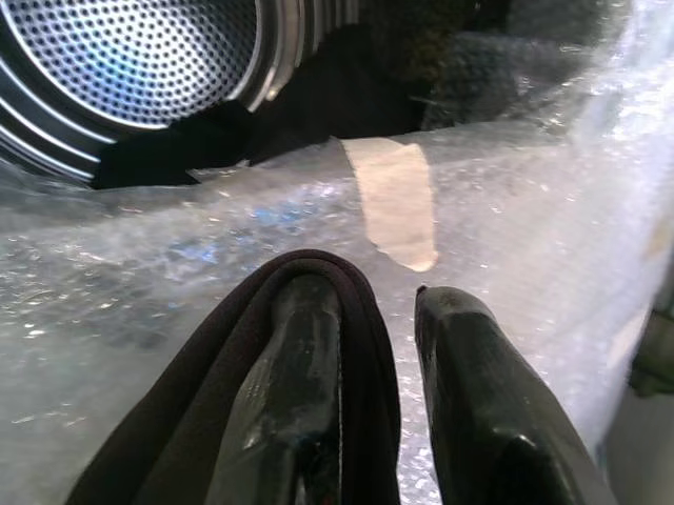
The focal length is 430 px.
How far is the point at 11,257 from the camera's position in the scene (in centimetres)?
12.7

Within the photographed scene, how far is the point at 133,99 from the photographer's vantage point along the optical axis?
0.601 meters

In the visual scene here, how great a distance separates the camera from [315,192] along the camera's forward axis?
6.55 inches

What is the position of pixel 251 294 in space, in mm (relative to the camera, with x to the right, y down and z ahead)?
(-23, 10, 110)

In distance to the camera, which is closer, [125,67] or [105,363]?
[105,363]

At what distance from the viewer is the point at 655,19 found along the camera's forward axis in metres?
0.210

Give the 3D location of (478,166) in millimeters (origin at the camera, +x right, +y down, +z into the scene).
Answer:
(66, -42, 201)

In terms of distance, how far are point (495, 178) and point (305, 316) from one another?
156 millimetres

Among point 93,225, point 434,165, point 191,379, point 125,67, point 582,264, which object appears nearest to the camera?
point 191,379

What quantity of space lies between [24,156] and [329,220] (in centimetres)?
28.5

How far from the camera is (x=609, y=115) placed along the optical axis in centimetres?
22.5

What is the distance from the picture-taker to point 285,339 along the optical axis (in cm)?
7.3

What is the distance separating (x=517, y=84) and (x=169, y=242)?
214 mm

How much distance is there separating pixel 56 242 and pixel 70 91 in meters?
0.563

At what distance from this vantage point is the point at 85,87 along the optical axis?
1.894ft

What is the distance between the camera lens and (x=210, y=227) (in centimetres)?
14.9

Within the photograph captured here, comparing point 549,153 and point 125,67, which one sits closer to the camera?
point 549,153

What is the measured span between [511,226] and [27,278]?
204 mm

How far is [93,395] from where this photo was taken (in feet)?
0.460

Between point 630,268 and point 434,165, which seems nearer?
point 434,165

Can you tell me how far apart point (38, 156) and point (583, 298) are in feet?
1.469

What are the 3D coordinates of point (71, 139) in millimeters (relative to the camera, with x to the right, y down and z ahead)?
(-368, -159, 577)

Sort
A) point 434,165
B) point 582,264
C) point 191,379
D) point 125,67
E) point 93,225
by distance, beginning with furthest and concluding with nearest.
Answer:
point 125,67 → point 582,264 → point 434,165 → point 93,225 → point 191,379
